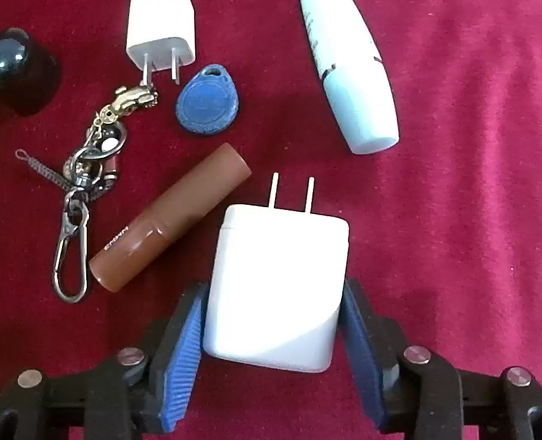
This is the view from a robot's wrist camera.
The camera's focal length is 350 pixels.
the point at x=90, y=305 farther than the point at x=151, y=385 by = 6.3 cm
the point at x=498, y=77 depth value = 13.9 cm
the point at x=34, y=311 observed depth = 13.3 cm
